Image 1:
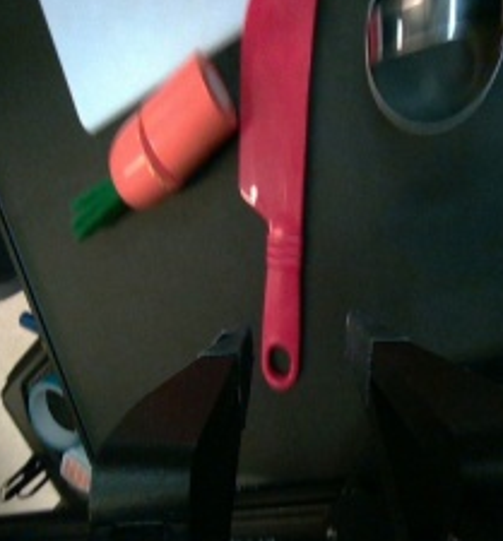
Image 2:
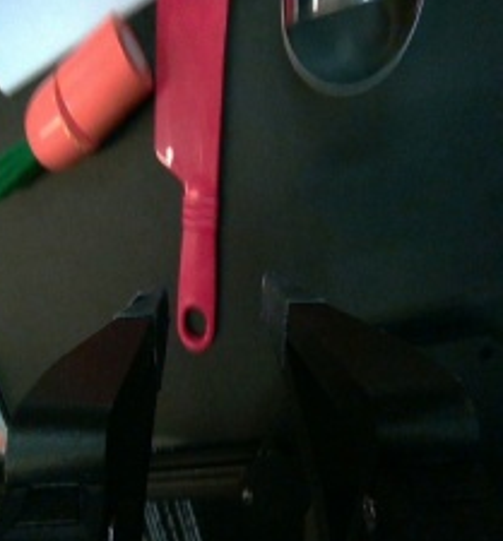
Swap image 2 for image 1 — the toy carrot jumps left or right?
right

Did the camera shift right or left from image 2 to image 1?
left

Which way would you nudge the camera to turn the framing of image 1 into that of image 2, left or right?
right

